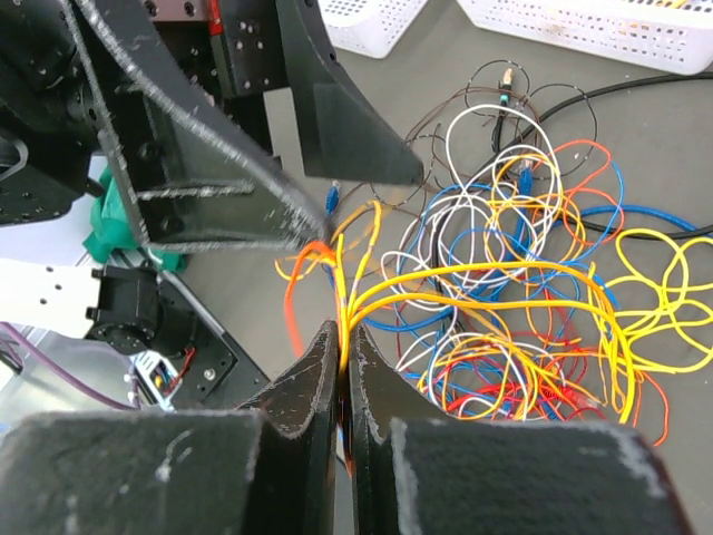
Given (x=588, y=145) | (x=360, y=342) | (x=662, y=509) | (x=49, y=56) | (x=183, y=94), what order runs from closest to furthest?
(x=662, y=509)
(x=360, y=342)
(x=183, y=94)
(x=49, y=56)
(x=588, y=145)

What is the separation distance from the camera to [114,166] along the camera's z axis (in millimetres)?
169

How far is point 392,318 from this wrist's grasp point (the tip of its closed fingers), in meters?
0.33

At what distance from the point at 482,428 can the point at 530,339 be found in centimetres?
40.9

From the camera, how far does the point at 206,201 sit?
0.573 ft

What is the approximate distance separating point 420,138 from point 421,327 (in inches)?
9.71

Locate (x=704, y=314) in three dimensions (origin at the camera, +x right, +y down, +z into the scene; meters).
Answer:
(0.291, 0.036, 0.361)

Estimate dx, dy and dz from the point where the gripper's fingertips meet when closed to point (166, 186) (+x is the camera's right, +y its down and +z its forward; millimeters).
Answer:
(-73, -54, 27)

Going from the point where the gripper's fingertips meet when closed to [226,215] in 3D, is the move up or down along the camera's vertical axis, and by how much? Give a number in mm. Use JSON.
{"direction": "up", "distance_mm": 42}

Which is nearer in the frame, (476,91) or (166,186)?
(166,186)

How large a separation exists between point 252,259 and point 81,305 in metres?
0.21

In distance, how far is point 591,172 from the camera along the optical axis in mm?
443

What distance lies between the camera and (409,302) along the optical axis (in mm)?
472

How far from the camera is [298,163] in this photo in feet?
2.04

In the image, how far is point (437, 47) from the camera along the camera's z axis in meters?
0.59

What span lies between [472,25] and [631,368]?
469 millimetres

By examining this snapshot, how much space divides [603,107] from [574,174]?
0.09 metres

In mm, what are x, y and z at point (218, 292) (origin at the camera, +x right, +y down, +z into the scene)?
(-189, 29, 600)

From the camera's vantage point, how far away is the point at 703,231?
37.7 cm

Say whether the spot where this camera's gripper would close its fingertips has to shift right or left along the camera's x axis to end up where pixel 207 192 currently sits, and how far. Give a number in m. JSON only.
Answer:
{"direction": "left", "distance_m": 0.053}

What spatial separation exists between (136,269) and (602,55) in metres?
0.57

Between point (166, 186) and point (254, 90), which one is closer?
point (166, 186)

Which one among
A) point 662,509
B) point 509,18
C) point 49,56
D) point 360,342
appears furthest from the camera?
point 509,18

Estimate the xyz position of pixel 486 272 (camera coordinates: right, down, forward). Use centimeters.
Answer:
(13.3, 0.1, 44.7)

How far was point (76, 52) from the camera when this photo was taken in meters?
0.21

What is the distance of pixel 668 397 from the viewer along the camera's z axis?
1.152ft

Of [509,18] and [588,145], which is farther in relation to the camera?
[509,18]
